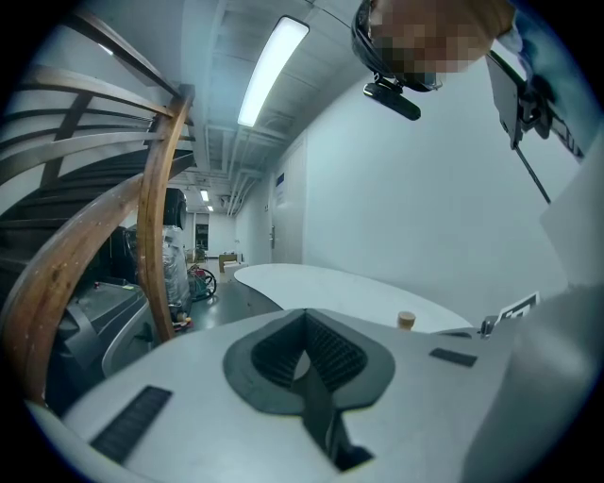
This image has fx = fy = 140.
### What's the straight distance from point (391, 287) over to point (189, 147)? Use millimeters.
about 3439 millimetres

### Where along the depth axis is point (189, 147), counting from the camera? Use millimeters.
about 1931 millimetres

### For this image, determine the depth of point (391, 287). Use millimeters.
about 560 millimetres

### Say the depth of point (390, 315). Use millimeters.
about 349 millimetres

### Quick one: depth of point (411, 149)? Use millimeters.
about 491 millimetres

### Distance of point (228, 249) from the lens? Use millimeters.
about 4659 millimetres

